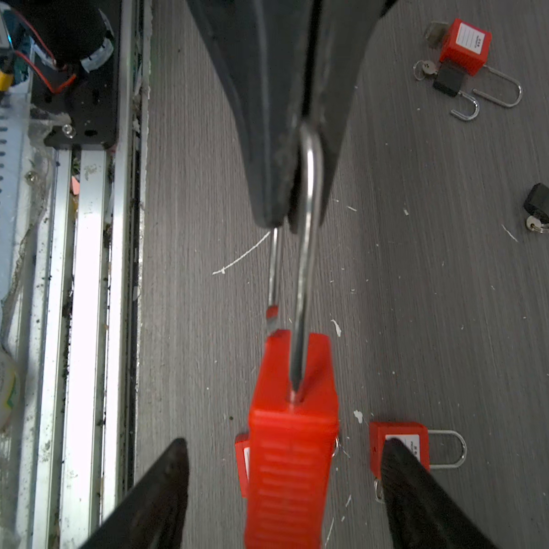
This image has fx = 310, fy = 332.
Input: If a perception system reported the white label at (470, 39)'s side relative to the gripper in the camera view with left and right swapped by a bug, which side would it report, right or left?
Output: left
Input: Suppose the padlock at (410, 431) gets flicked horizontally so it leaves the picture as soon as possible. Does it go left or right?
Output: right
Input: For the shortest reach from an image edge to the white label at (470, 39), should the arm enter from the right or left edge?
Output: right
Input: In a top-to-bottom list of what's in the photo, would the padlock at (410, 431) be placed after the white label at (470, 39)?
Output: yes
